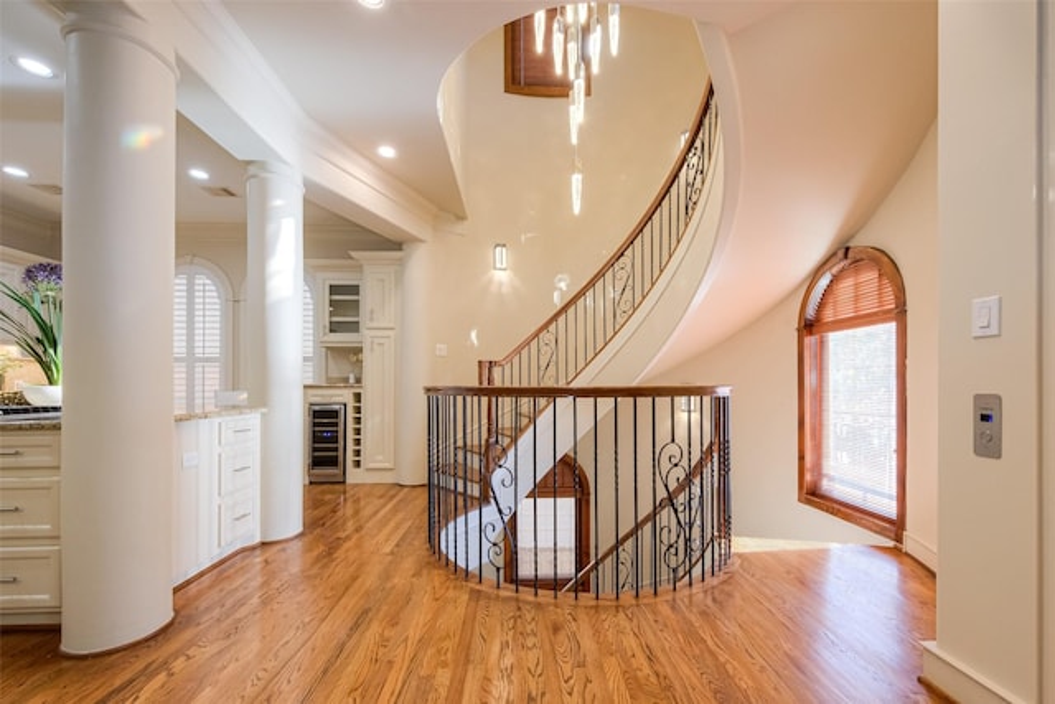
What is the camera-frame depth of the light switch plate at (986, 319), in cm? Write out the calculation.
Opposite edges: (986, 296), (985, 337)
Real span across the view ≈ 13.5 cm
Span in the image = √((986 - 985)² + (337 - 296)²) = 41 px
Focal length ≈ 510 px
Distance from the camera = focal length · real span / span in the image = 510 · 13.5 / 41 = 167.9 cm
